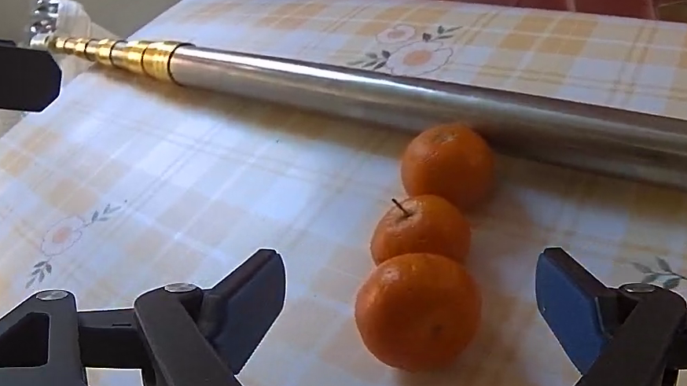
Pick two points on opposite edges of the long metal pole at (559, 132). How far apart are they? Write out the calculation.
Real size ≈ 2.7 cm
Edges: (553, 165), (566, 101)
Size in pixels = √((566 − 553)² + (165 − 101)²) = 65 px
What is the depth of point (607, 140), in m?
0.22
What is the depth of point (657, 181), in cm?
21.4
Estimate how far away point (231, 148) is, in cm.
31.6
